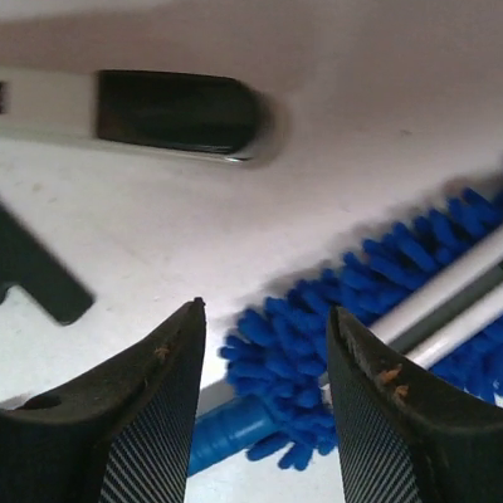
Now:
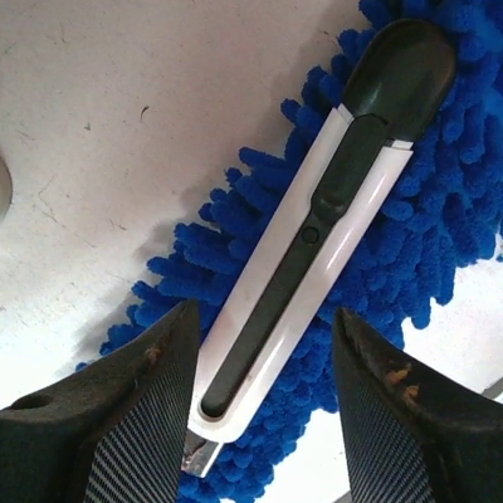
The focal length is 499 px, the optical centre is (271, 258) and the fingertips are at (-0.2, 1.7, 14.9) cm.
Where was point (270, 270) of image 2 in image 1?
[467, 275]
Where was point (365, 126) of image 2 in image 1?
out of view
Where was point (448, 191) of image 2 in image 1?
out of view
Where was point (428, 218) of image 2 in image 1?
out of view
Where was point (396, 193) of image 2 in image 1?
out of view
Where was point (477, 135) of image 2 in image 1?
out of view
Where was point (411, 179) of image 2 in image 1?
out of view
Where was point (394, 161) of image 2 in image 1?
out of view
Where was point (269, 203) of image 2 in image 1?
[480, 231]
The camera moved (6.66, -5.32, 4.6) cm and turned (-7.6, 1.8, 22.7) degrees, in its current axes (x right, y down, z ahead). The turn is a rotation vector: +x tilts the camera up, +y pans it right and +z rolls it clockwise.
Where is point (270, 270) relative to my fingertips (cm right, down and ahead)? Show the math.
Same point in image 1: (467, 275)
Lens distortion: small
With the camera's turn undone = (467, 275) rotated by (7.6, -1.8, -22.7) degrees = (431, 136)
Disparity in x = 431 - 270 = 161 px
Pixels from centre = 431 - 271 = 160 px
Depth = (focal length * move right - pixels from centre * move ahead) / disparity = (499 * 6.66 - 160 * 4.6) / 161 = (3323.34 - 736) / 161 = 2587.34 / 161 = 16.1 cm
Right of the camera = (x - centre x) * depth / focal length = (270 - 271) * 16.1 / 499 = 0.0 cm
Down from the camera = (y - centre y) * depth / focal length = (270 - 258) * 16.1 / 499 = 0.4 cm
From the fingertips = (right, down, depth) - fingertips = (0.0, 0.4, 16.1) - (-0.2, 1.7, 14.9) = (0.2, -1.3, 1.2) cm
Is that point where the fingertips would close? no
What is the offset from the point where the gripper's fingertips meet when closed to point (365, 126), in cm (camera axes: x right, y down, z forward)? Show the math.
Same point in image 1: out of view, so can't triangulate
Estimated depth ≈ 14.4 cm
Right of the camera = (x - centre x) * depth / focal length = (365 - 271) * 14.4 / 499 = 2.7 cm
Down from the camera = (y - centre y) * depth / focal length = (126 - 258) * 14.4 / 499 = -3.8 cm
From the fingertips = (right, down, depth) - fingertips = (2.7, -3.8, 14.4) - (-0.2, 1.7, 14.9) = (2.9, -5.5, -0.5) cm
Is that point where the fingertips would close? no
